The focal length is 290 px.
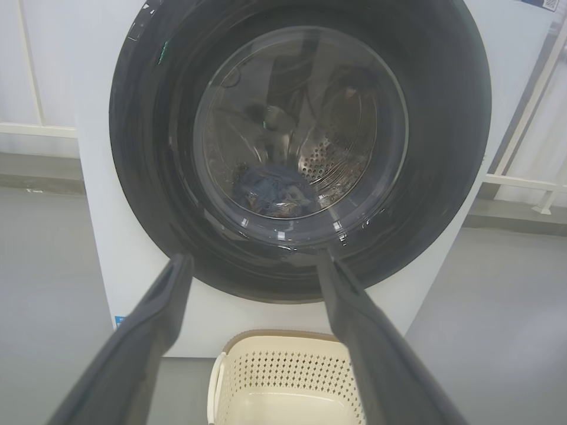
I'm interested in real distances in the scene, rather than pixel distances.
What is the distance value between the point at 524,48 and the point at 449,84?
121 mm

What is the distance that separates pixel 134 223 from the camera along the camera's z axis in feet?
1.300

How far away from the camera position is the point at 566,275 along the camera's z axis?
1.049 metres

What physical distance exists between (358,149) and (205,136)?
21.0 cm

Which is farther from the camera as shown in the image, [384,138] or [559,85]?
[559,85]

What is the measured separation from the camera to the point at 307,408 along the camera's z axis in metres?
0.525

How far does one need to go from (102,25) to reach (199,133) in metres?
0.153

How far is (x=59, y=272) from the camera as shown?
710 millimetres

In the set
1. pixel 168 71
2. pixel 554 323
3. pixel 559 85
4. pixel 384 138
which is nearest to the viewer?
pixel 168 71

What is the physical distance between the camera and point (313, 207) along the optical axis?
1.469ft

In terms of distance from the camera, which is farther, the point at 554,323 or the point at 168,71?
the point at 554,323

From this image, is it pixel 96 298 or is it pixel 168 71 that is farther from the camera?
pixel 96 298

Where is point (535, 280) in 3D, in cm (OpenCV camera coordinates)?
(85.5, 23.0, 101.1)

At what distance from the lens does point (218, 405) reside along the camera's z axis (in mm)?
379

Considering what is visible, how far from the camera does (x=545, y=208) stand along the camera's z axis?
1364 millimetres

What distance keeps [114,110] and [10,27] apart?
0.917 metres

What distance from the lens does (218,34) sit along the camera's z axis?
294 mm

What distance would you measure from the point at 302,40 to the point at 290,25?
2.2 cm

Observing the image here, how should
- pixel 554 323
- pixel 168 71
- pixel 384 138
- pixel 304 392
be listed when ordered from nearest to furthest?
pixel 168 71
pixel 384 138
pixel 304 392
pixel 554 323

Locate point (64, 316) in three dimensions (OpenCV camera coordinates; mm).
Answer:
(-487, 233, 599)

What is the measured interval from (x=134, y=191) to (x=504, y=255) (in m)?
1.310

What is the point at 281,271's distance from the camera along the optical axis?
43.3 cm

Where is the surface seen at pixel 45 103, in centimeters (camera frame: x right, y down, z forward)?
(-80.6, -37.2, 88.9)
